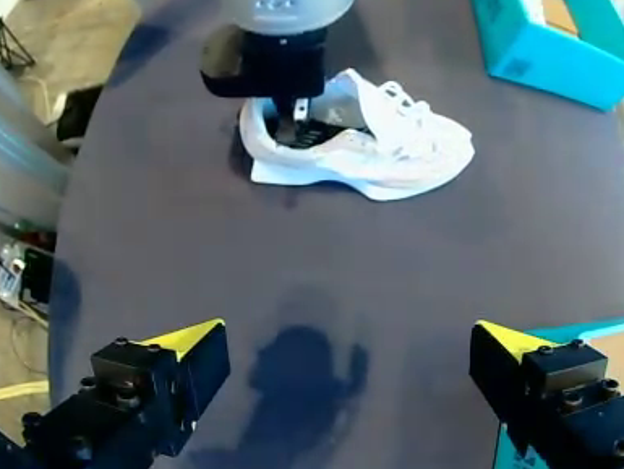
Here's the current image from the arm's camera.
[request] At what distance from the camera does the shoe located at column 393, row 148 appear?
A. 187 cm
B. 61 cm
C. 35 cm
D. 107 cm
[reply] C. 35 cm
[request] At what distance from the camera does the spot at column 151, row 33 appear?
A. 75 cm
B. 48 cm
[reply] B. 48 cm
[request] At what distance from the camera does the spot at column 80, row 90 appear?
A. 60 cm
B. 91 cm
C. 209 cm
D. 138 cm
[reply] B. 91 cm
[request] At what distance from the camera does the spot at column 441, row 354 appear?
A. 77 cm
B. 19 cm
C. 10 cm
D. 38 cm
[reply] D. 38 cm
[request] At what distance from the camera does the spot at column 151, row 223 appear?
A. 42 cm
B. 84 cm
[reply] A. 42 cm
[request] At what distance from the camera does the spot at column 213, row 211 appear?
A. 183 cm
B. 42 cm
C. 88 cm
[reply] B. 42 cm
